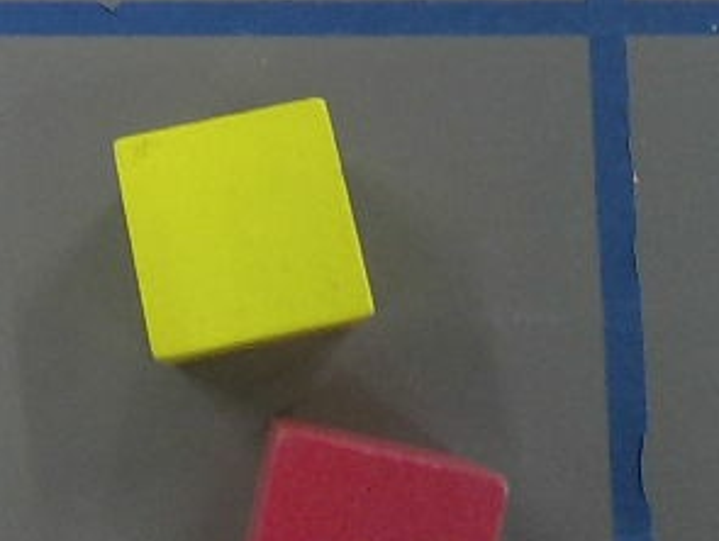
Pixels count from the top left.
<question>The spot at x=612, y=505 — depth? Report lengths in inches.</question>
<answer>11.9 inches</answer>
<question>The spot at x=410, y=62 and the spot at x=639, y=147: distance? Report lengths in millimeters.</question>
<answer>64 millimeters</answer>
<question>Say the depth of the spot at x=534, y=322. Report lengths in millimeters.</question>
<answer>304 millimeters</answer>
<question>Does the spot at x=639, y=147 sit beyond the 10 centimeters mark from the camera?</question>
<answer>yep</answer>
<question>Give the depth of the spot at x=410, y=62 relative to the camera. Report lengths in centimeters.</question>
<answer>30.5 centimeters</answer>
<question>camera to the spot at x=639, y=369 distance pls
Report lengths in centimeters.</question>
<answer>30.6 centimeters</answer>
